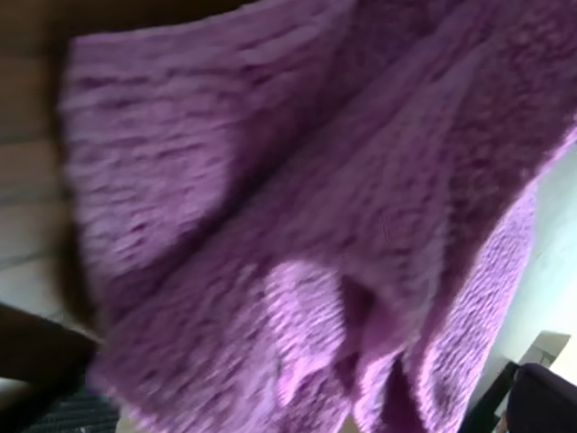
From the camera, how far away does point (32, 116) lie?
6.8 centimetres

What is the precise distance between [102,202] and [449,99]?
0.206ft

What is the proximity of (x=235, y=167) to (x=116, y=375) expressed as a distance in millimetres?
41

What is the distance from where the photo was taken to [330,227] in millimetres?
79

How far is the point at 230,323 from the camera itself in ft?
0.258

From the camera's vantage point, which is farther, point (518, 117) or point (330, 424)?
point (330, 424)

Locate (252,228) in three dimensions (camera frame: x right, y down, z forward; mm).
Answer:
(-7, 2, 83)

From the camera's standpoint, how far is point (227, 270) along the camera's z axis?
0.262 ft

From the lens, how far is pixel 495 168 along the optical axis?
74 mm

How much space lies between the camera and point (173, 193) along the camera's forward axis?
0.260 feet

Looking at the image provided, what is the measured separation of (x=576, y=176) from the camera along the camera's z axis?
430 mm

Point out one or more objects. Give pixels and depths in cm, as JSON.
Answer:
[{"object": "purple cloth", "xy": [319, 226], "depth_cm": 7.9}]

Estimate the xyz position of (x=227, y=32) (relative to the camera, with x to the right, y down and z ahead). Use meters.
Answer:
(-0.010, -0.031, 0.076)

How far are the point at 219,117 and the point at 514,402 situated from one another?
82mm

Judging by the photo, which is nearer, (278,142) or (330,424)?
(278,142)

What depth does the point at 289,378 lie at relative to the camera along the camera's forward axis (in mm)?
93

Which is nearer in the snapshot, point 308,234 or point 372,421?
point 308,234

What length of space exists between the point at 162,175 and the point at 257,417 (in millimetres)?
52
